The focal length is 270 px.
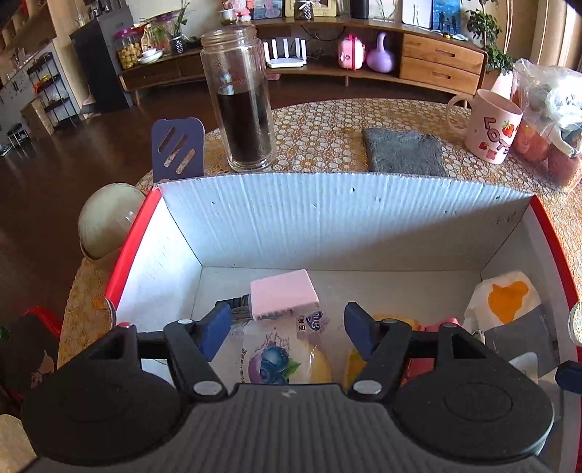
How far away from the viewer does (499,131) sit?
10.74 inches

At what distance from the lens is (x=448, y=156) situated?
328 millimetres

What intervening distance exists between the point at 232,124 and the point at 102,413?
29.5 centimetres

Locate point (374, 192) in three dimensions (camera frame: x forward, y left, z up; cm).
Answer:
(16.1, -5.3, 3.1)

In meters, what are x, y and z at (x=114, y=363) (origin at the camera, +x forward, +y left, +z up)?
(0.062, 0.050, -0.035)

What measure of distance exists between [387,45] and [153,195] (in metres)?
1.634

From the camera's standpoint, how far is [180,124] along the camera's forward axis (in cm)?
19.6

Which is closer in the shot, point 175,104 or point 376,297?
point 376,297

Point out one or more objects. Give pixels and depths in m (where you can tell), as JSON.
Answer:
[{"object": "grey cloth", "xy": [404, 151], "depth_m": 0.320}, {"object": "blueberry packet", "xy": [273, 360], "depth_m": 0.153}, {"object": "black clip", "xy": [232, 304]}, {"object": "tabletop", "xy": [327, 138], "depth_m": 0.364}, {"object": "pink block", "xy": [284, 294]}, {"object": "pink mug", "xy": [491, 125], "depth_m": 0.276}]

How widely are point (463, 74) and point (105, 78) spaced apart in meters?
2.541

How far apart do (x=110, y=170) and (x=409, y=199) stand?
1.621 meters

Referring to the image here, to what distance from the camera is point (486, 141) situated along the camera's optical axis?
29.8cm

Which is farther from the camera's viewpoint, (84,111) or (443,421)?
(84,111)

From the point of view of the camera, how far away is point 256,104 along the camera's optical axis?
0.270m

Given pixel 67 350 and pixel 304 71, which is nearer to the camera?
pixel 67 350

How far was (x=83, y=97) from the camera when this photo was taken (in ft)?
5.781

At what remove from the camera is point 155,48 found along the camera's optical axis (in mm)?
1438

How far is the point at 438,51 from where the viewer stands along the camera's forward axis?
1.043 m
